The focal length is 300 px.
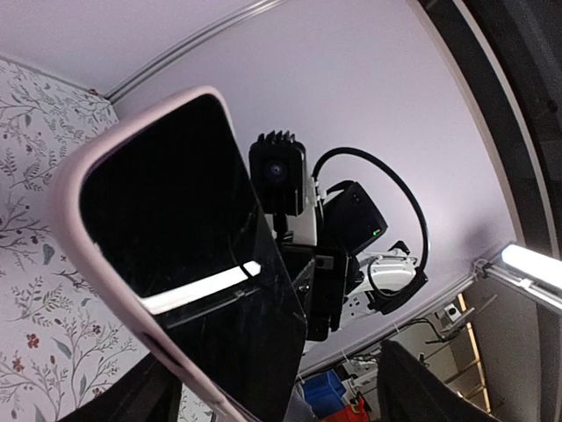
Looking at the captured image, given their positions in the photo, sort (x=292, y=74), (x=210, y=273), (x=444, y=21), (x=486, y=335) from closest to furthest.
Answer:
(x=210, y=273) → (x=292, y=74) → (x=444, y=21) → (x=486, y=335)

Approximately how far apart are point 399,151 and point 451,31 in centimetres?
212.2

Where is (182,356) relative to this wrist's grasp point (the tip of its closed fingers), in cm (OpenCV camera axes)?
(-2.7, -1.1, -2.1)

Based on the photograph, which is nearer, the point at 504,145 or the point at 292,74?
the point at 292,74

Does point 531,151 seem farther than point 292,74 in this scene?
Yes

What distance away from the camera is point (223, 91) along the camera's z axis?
0.763 m

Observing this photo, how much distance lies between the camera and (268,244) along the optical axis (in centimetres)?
12.5

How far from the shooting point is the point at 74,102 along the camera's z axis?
0.515 m

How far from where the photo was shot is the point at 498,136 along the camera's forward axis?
6.980ft

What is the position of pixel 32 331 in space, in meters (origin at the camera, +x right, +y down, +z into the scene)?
(-0.255, 0.128, 0.219)

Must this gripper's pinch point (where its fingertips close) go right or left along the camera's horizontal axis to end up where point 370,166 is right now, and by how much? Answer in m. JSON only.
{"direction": "right", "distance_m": 0.251}

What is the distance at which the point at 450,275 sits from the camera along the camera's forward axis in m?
0.837

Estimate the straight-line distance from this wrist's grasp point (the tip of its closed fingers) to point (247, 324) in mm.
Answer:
19

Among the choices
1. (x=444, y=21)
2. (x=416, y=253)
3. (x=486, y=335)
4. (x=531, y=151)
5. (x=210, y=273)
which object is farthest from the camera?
(x=486, y=335)

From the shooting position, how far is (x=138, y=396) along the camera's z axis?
62 millimetres

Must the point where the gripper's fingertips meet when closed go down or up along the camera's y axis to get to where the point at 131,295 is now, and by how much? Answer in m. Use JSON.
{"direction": "up", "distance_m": 0.032}

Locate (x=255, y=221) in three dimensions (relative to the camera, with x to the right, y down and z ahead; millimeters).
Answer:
(-9, 5, 115)

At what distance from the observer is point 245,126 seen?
0.774 meters

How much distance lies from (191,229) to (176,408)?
0.216ft

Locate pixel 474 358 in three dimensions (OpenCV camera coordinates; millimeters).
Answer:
(3453, 2661, 4039)

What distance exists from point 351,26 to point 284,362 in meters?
0.874

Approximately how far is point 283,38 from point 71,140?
0.601 meters

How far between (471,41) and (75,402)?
2.889m

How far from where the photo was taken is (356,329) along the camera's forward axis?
0.846 meters

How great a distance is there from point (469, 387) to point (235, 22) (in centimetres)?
629.8

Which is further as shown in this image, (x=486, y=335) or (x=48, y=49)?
(x=486, y=335)

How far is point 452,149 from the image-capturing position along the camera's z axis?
31.08 inches
